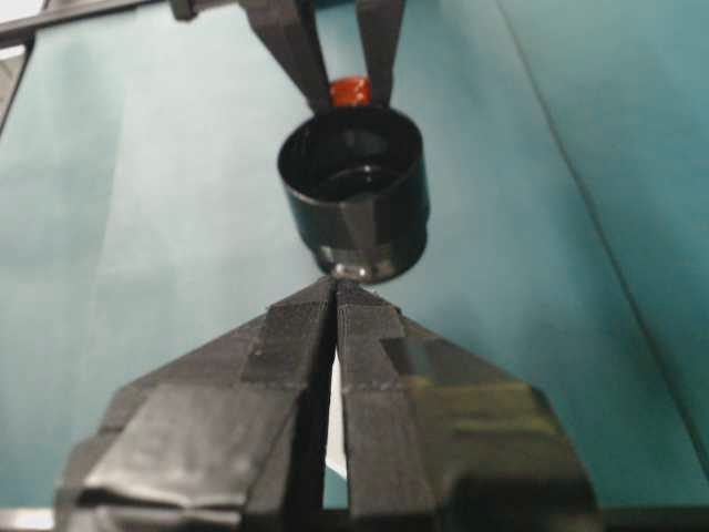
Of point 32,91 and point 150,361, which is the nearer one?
point 150,361

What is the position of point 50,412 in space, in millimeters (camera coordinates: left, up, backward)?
(195, -70, -421)

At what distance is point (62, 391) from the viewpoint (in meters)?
0.430

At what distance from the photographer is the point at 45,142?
60.4cm

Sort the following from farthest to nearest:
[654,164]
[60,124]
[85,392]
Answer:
[60,124]
[654,164]
[85,392]

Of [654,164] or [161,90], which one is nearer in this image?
[654,164]

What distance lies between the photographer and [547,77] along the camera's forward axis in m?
0.551

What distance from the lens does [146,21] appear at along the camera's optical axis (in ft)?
2.337

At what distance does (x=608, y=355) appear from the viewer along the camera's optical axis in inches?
15.21

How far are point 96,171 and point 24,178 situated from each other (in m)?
0.066

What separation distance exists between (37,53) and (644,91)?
0.589 meters

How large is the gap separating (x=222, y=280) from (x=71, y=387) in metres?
0.116

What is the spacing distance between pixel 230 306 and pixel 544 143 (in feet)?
0.827

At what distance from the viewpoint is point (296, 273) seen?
0.461m

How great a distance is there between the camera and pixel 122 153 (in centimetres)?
57.5

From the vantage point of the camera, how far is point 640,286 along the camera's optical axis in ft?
1.351

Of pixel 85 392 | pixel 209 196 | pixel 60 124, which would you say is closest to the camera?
pixel 85 392

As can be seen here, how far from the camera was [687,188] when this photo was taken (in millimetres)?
454

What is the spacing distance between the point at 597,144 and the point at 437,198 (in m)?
0.124

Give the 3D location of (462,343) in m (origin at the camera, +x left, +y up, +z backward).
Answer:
(-0.055, -0.026, -0.407)

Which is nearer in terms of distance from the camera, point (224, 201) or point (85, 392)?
point (85, 392)

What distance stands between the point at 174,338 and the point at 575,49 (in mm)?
395

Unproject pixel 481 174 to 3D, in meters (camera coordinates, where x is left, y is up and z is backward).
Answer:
(-0.080, 0.088, -0.492)
